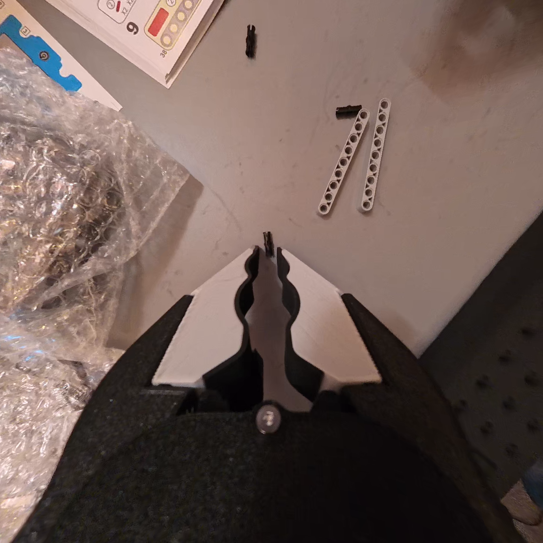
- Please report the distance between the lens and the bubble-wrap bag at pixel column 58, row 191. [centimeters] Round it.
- 11 cm
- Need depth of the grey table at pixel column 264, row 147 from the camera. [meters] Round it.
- 0.15 m
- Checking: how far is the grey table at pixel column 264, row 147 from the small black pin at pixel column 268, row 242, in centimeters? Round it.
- 6 cm
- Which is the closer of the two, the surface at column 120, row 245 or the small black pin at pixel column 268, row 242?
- the surface at column 120, row 245
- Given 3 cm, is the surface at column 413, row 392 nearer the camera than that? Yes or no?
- no
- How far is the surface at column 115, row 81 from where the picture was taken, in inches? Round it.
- 6 in
